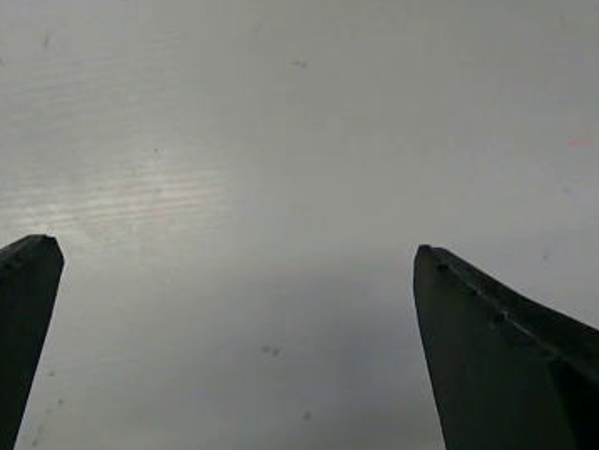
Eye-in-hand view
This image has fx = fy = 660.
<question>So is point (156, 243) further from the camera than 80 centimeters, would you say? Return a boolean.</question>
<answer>False</answer>
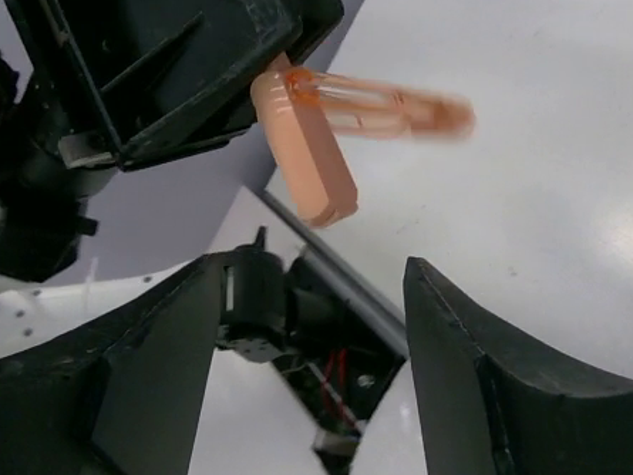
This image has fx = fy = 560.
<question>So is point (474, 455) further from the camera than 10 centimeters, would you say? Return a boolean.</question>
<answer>False</answer>
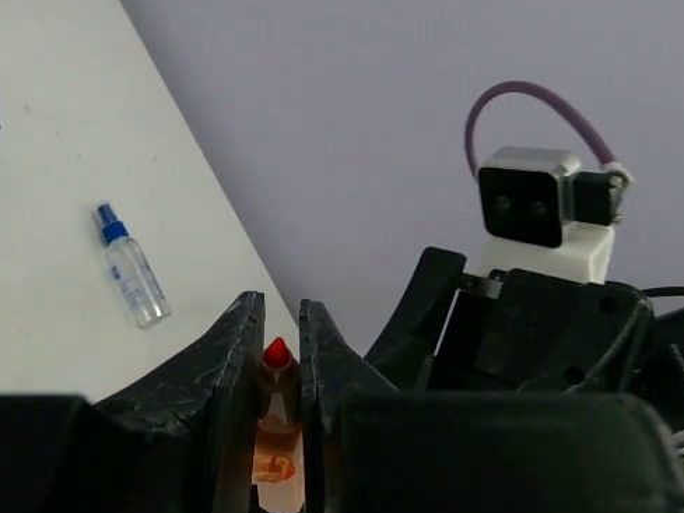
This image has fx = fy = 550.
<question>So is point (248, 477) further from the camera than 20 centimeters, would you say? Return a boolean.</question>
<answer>False</answer>
